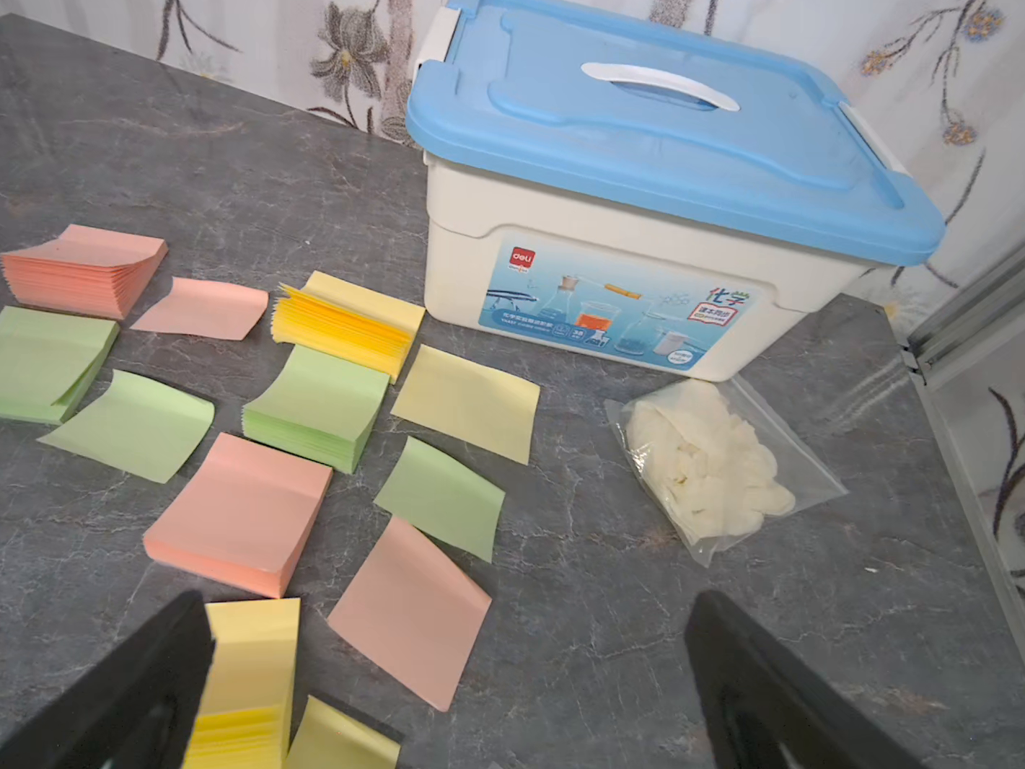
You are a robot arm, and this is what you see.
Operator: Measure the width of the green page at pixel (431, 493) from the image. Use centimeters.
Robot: About 4.8 centimeters.
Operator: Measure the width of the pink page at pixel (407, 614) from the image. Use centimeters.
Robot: About 7.8 centimeters.
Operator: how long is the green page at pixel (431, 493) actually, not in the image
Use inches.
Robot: That's around 3.1 inches.
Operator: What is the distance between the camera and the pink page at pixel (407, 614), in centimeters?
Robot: The pink page at pixel (407, 614) sits about 28.6 centimeters away.
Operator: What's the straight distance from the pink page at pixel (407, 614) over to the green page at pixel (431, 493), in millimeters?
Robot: About 71 millimeters.
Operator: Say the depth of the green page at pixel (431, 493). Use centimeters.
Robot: 33.2 centimeters from the camera.
